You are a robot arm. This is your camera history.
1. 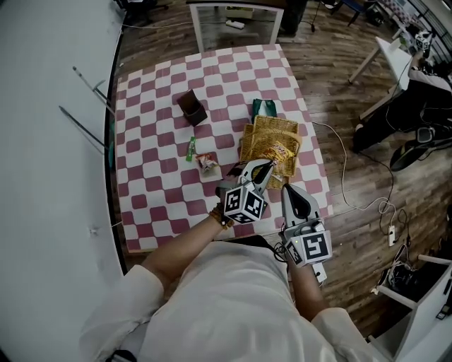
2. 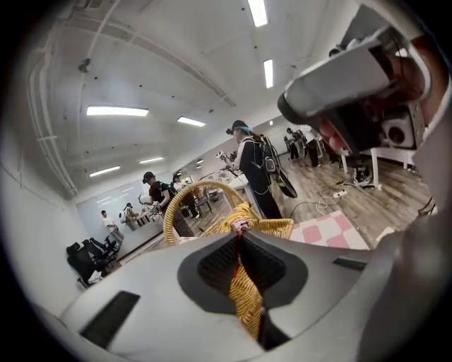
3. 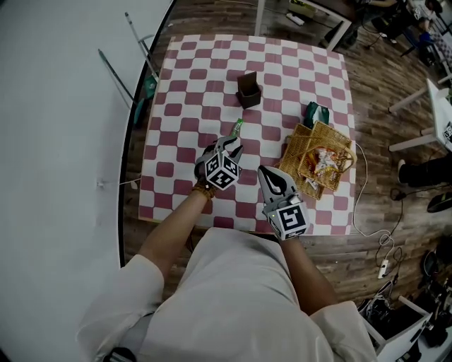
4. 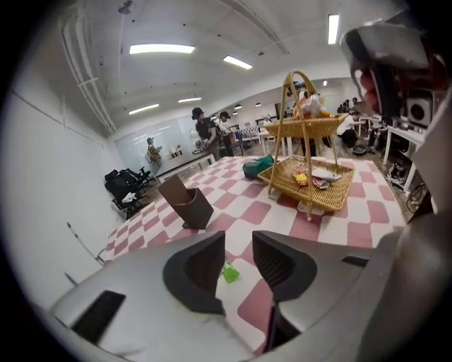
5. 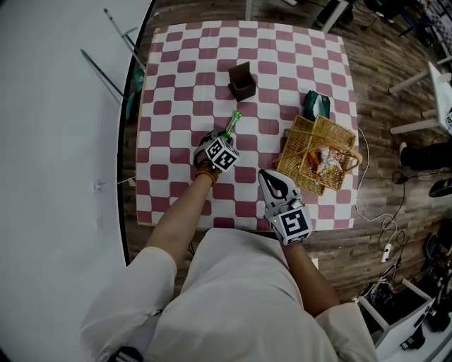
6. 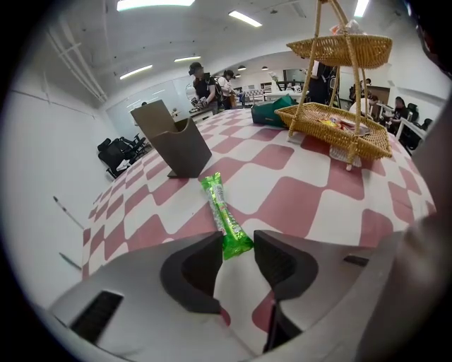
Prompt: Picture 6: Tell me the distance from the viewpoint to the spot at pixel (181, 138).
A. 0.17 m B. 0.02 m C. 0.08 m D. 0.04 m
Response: A. 0.17 m

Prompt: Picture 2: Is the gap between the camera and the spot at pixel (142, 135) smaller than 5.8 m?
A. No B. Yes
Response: B. Yes

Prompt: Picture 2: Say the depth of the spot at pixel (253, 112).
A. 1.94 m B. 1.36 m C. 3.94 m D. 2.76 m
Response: C. 3.94 m

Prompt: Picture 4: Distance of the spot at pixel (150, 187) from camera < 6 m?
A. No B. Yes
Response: B. Yes

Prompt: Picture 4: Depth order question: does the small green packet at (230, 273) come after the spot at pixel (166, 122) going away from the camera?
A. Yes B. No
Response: B. No

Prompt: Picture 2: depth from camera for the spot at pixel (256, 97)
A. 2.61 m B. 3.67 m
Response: B. 3.67 m

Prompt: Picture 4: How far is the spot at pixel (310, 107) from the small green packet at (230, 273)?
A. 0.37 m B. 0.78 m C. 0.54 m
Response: A. 0.37 m

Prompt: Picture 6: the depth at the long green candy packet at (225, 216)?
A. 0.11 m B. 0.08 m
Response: A. 0.11 m

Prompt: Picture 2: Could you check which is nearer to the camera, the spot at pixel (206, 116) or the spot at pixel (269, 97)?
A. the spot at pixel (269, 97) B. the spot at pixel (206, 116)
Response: A. the spot at pixel (269, 97)

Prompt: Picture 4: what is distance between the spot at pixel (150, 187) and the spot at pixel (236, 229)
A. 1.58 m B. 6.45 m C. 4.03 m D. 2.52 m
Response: C. 4.03 m

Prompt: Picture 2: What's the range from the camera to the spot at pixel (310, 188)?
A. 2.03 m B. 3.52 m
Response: A. 2.03 m

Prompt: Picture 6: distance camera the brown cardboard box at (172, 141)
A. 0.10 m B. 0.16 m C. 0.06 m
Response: B. 0.16 m

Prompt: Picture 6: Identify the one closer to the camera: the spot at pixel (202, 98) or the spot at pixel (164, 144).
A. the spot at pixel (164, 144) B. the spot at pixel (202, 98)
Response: A. the spot at pixel (164, 144)

